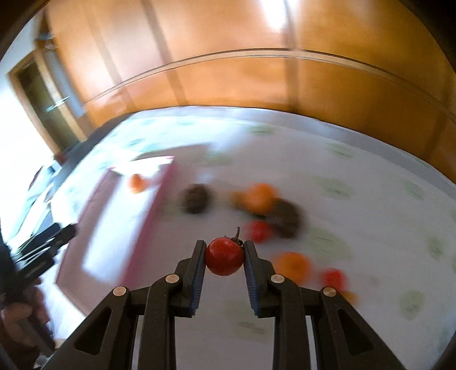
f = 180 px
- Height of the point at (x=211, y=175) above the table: 0 mm
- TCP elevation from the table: 76 mm
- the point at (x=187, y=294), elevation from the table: 121 mm
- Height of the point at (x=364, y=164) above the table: 0 mm
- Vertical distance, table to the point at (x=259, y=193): 32 mm
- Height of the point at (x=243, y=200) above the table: 16 mm
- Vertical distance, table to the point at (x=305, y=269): 30 mm
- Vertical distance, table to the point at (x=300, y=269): 31 mm
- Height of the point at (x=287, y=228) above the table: 26 mm
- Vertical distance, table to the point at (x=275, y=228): 20 mm
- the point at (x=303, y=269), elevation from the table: 31 mm
